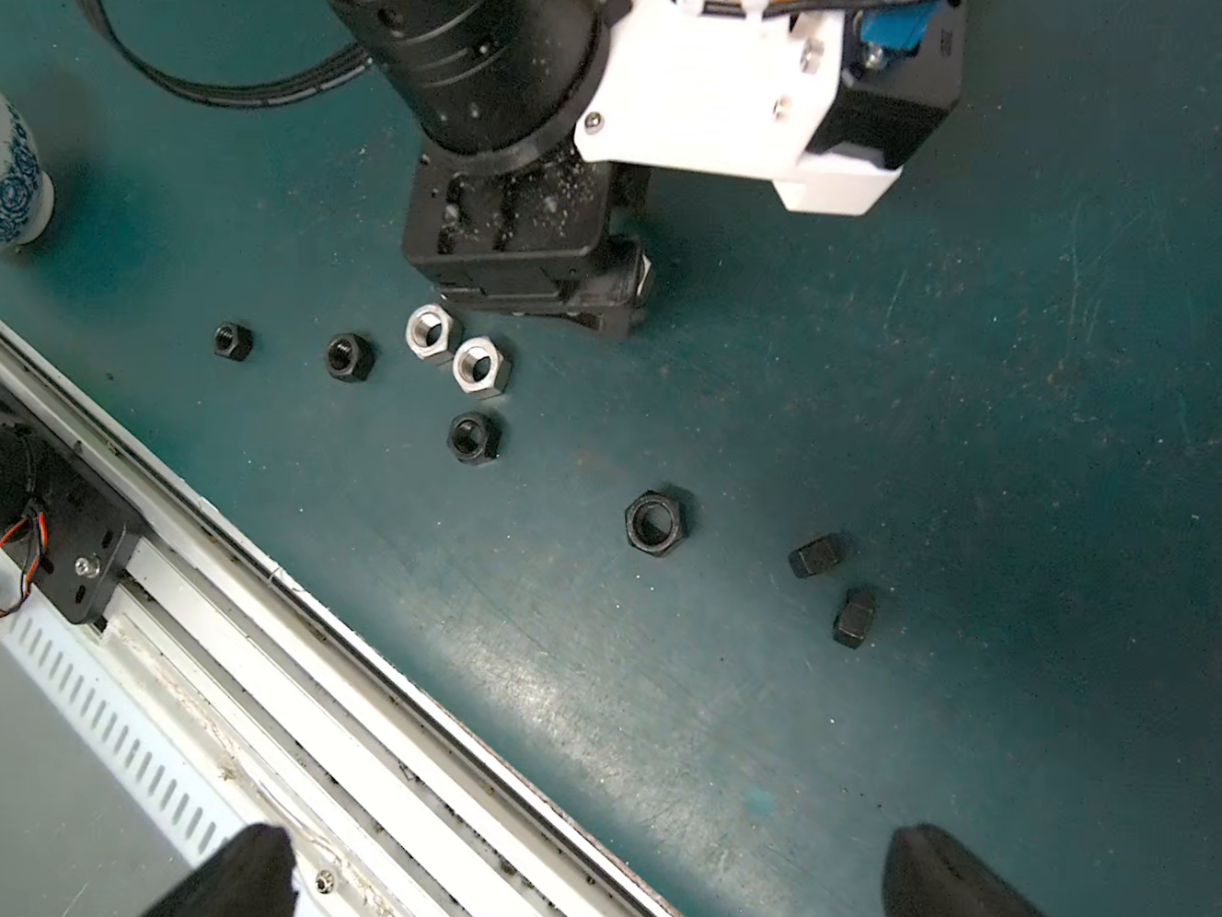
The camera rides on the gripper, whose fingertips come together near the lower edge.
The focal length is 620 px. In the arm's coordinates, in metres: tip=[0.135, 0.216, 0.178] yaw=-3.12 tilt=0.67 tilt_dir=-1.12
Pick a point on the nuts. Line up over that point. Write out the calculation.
Nuts: at (656, 522)
Where the gripper would land: (703, 706)
Gap right in the picture ~ -0.018 m
Gap up in the picture ~ 0.070 m
Picture right, in the arm's axes = (cos(yaw), sin(yaw)) = (cos(-3.12), sin(-3.12)) = (-1.000, -0.022)
Picture up, in the arm's axes = (-sin(yaw), cos(yaw)) = (0.022, -1.000)
Move = gap right * picture right + gap up * picture up = -0.018 * (-1.000, -0.022) + 0.070 * (0.022, -1.000) = (0.020, -0.070) m
New position = tip + move = (0.135, 0.216) + (0.020, -0.070) = (0.155, 0.146) m
Distance to move = sqrt(0.020**2 + (-0.070)**2) = 0.073 m
Lined up before moving (within 0.02 m)? 0.073 >= 0.02, so no
